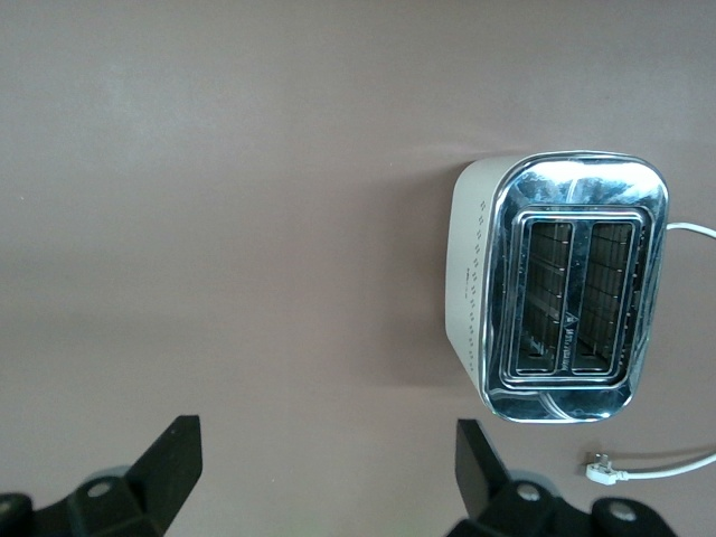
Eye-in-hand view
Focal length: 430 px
3D dist pixel (30, 203) to pixel (434, 340) (inches)	21
3D dist pixel (481, 235) to pixel (688, 274) (inches)	14
3D dist pixel (316, 254) to pixel (159, 480) (inches)	17
camera depth of pixel (159, 480) (inches)	5
pixel (688, 274) distance from viewpoint (inches)	22
farther from lens, pixel (481, 235) or pixel (30, 203)	pixel (30, 203)
camera range to pixel (434, 340) (inches)	23
sensor-to-pixel (316, 254) distance (inches)	21
